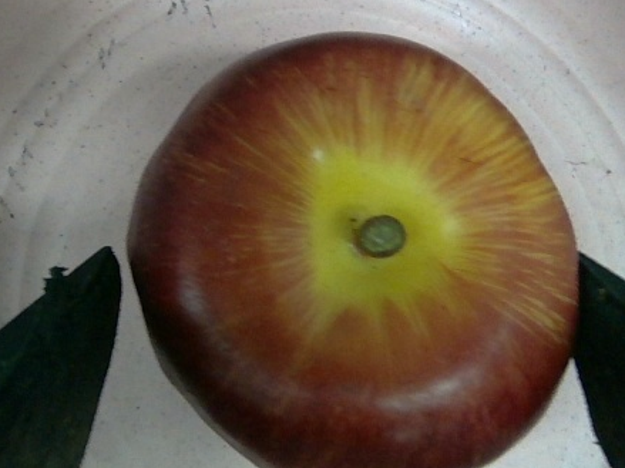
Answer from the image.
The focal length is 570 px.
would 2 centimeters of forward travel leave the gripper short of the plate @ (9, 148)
Yes
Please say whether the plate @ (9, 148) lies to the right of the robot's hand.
No
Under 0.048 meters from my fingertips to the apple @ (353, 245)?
Yes
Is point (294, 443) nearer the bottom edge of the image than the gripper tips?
Yes
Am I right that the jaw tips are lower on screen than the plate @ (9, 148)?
Yes
